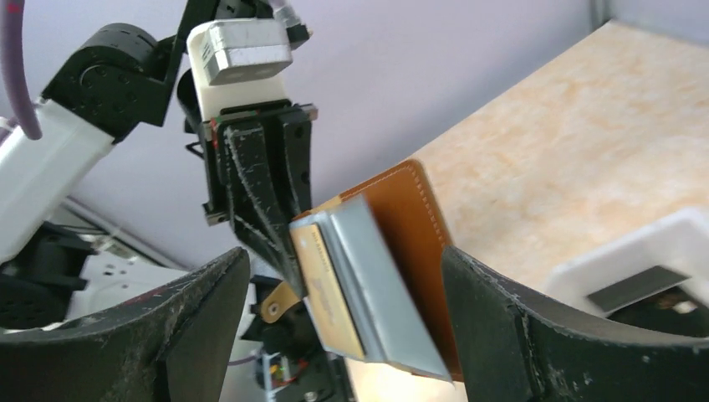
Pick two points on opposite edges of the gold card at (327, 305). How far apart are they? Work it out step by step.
Actual size ≈ 8.6 cm
Endpoints: (298, 226), (345, 354)
Size in pixels = √((345 - 298)² + (354 - 226)²) = 136 px
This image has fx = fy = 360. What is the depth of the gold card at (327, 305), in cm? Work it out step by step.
Depth = focal length × actual size / size in pixels = 360 × 8.6 / 136 = 22.8 cm
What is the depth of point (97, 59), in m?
0.258
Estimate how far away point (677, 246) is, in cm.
37.7
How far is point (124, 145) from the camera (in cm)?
63.0
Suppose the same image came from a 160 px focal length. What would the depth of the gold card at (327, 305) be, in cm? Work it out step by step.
Depth = focal length × actual size / size in pixels = 160 × 8.6 / 136 = 10.1 cm
